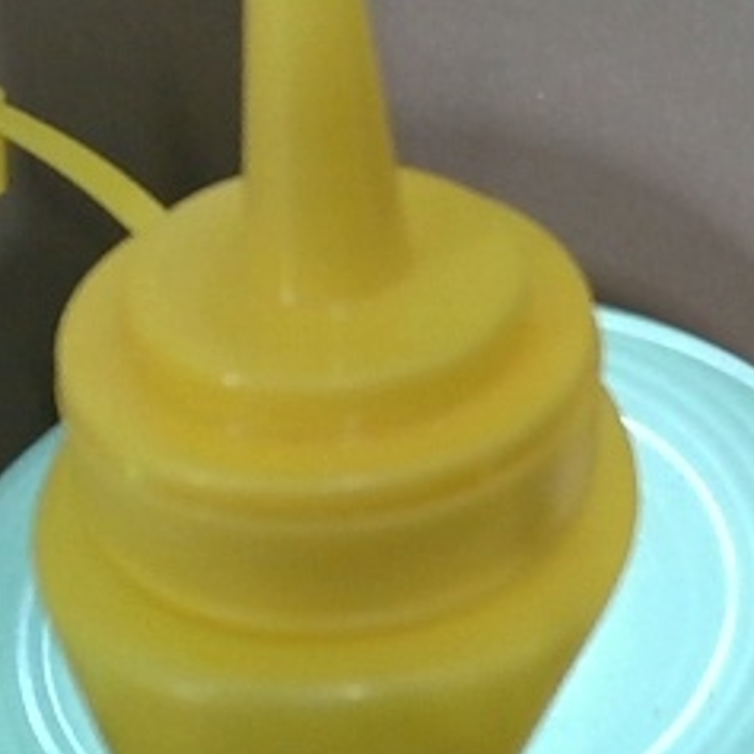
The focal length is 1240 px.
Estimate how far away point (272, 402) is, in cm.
7.7
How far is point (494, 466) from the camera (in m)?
0.08
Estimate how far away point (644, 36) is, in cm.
21.1
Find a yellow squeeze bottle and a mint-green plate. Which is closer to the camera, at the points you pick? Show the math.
Yellow squeeze bottle: pixel (335, 523), depth ~ 7.6 cm
Mint-green plate: pixel (723, 714), depth ~ 28.2 cm
Compare the depths: 7.6 < 28.2
Answer: yellow squeeze bottle
